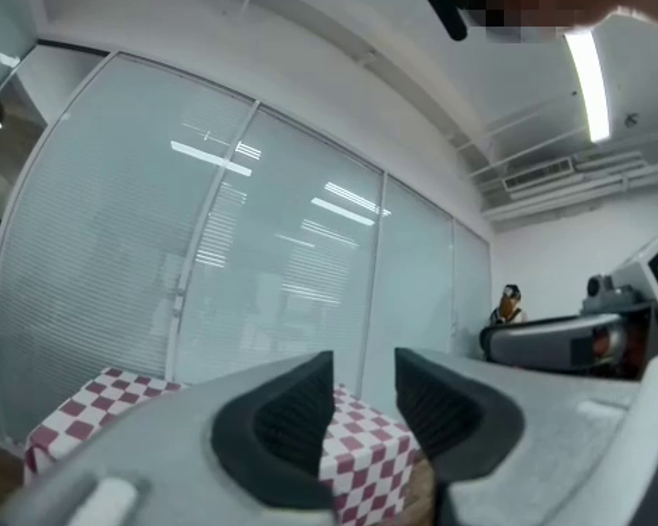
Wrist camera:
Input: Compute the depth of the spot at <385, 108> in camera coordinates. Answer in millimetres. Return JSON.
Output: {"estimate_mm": 1790}
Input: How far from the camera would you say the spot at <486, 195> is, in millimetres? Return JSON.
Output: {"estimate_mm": 2844}
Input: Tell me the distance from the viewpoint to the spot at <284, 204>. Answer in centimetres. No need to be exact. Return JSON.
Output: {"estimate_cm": 123}
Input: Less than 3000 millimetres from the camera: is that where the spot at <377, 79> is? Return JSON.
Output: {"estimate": true}
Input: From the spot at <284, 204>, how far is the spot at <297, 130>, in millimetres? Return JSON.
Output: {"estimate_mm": 578}
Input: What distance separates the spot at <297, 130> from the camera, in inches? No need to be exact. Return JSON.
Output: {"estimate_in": 52}
